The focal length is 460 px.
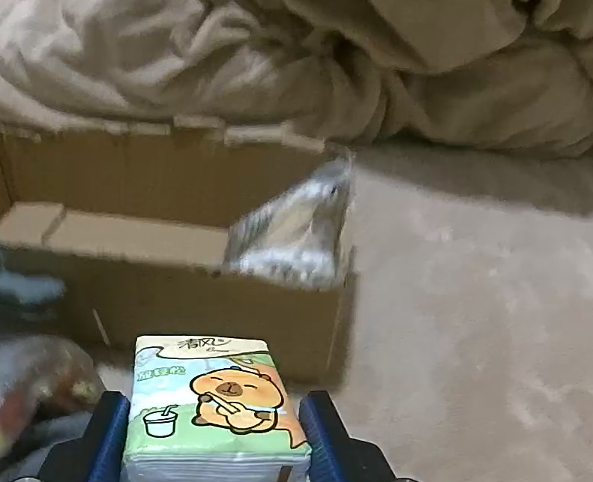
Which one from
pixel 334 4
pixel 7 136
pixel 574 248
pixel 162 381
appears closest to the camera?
pixel 162 381

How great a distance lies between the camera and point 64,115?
1.437ft

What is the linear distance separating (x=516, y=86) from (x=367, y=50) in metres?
0.16

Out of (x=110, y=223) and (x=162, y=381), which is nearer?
(x=162, y=381)

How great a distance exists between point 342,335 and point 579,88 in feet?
1.38

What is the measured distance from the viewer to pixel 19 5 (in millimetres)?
443

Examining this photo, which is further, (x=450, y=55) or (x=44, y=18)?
(x=44, y=18)

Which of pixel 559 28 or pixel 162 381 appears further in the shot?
pixel 559 28

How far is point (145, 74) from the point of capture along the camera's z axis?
0.40 m

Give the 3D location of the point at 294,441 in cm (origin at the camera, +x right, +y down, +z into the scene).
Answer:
(0.1, 4.8, 10.3)

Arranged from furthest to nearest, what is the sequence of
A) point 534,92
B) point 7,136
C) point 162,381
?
point 534,92
point 7,136
point 162,381

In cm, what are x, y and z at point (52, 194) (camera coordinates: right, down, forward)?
(-17.8, -3.8, 30.7)

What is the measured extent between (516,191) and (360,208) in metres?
0.16

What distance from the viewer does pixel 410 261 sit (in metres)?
0.29

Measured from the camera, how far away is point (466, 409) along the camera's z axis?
20.4 cm

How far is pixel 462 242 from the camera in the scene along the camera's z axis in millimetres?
316

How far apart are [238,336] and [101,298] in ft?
0.21

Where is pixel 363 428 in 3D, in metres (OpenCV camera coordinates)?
(0.033, 0.083, 0.196)

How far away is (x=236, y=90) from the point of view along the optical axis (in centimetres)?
40.9

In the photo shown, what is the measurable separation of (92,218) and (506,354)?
285mm

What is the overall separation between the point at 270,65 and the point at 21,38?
28.5 centimetres

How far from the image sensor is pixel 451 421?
19.8 cm

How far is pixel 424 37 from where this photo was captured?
1.176 feet
